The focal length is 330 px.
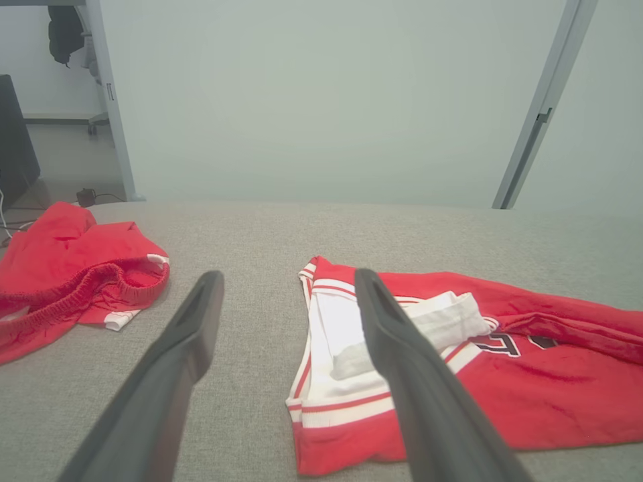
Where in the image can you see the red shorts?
(53, 280)

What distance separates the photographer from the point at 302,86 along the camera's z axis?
0.75 m

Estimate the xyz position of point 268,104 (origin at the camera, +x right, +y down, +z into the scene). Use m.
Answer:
(-0.122, -0.316, 0.767)

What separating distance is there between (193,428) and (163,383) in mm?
194

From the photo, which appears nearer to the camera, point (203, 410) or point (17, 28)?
point (203, 410)

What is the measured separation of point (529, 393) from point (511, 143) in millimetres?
785

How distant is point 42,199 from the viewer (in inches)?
54.45

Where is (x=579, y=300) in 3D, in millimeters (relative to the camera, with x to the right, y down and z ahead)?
(252, 59, 332)

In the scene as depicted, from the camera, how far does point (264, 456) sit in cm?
21.1

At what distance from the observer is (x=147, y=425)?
0.183ft

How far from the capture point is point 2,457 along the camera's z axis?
185mm

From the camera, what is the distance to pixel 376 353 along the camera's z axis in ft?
0.27

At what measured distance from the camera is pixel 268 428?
225mm

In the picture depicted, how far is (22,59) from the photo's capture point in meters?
2.28

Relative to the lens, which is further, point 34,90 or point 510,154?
point 34,90

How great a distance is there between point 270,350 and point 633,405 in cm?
29.8

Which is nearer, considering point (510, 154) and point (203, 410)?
point (203, 410)

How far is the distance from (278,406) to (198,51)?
0.74 metres
